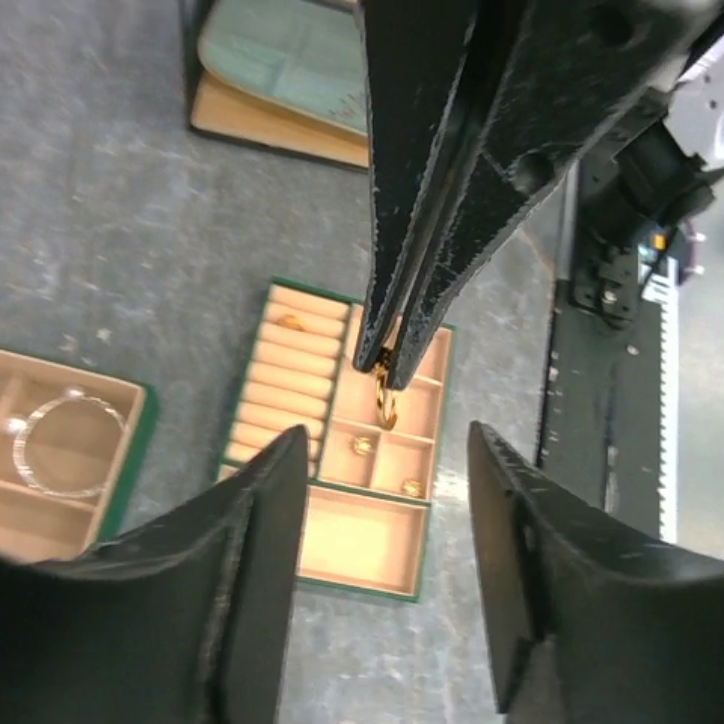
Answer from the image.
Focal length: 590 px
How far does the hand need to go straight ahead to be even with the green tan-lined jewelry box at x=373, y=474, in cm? 13.6 centimetres
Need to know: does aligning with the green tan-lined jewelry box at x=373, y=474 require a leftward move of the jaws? Yes
